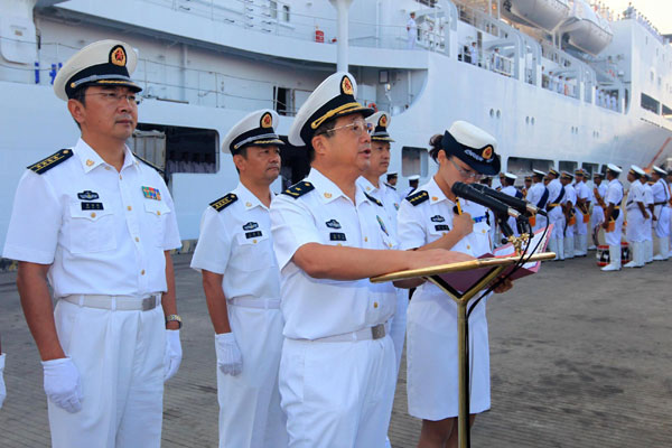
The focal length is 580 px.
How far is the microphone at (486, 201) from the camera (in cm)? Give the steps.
Opposite edges: (452, 185), (520, 214)
Physical size across the line of sight ≈ 20.8 cm
Size in the image = √((520 - 452)² + (214 - 185)²) = 74 px
Distance = focal length × physical size / size in the image = 580 × 20.8 / 74 = 163.0 cm
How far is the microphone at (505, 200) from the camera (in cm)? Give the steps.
Opposite edges: (472, 184), (545, 214)
Physical size across the line of sight ≈ 21.1 cm
Size in the image = √((545 - 472)² + (214 - 184)²) = 79 px
Distance = focal length × physical size / size in the image = 580 × 21.1 / 79 = 154.9 cm
